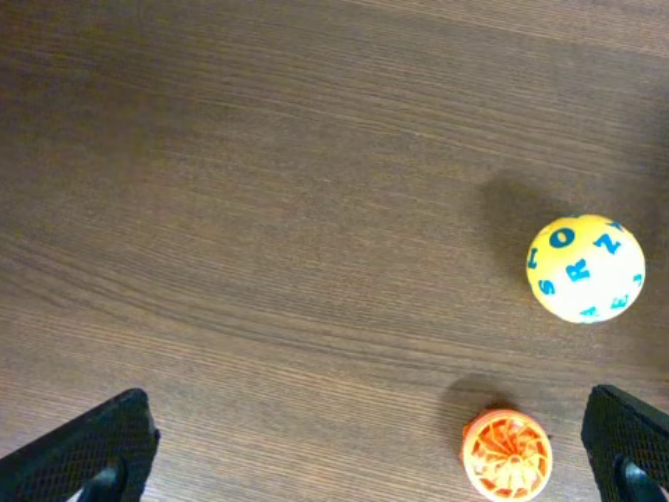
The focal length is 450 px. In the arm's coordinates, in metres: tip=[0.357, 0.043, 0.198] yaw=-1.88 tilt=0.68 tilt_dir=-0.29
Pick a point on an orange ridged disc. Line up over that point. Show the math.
Orange ridged disc: pixel (506, 446)
Spot straight below the gripper: (377, 373)
Gap right in the picture ≈ 0.076 m
Gap up in the picture ≈ -0.041 m
Picture right, in the arm's axes = (cos(yaw), sin(yaw)) = (cos(-1.88), sin(-1.88)) = (-0.304, -0.953)
Picture up, in the arm's axes = (-sin(yaw), cos(yaw)) = (0.953, -0.304)
Move = gap right * picture right + gap up * picture up = 0.076 * (-0.304, -0.953) + (-0.041) * (0.953, -0.304) = (-0.062, -0.060) m
Target = tip + move = (0.357, 0.043) + (-0.062, -0.060) = (0.295, -0.017) m
Length of the move = sqrt((-0.062)^2 + (-0.060)^2) = 0.086 m
Lined up to begin with (within 0.02 m)? 0.086 >= 0.02, so no
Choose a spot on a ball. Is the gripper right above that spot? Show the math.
Ball: pixel (584, 255)
Spot straight below the gripper: (377, 373)
Gap right in the picture ≈ 0.114 m
Gap up in the picture ≈ 0.066 m
Picture right, in the arm's axes = (cos(yaw), sin(yaw)) = (cos(-1.88), sin(-1.88)) = (-0.304, -0.953)
Picture up, in the arm's axes = (-sin(yaw), cos(yaw)) = (0.953, -0.304)
Move = gap right * picture right + gap up * picture up = 0.114 * (-0.304, -0.953) + 0.066 * (0.953, -0.304) = (0.028, -0.129) m
Target = tip + move = (0.357, 0.043) + (0.028, -0.129) = (0.385, -0.086) m
Length of the move = sqrt(0.028^2 + (-0.129)^2) = 0.132 m
Lined up (within 0.02 m)? 0.132 >= 0.02, so no
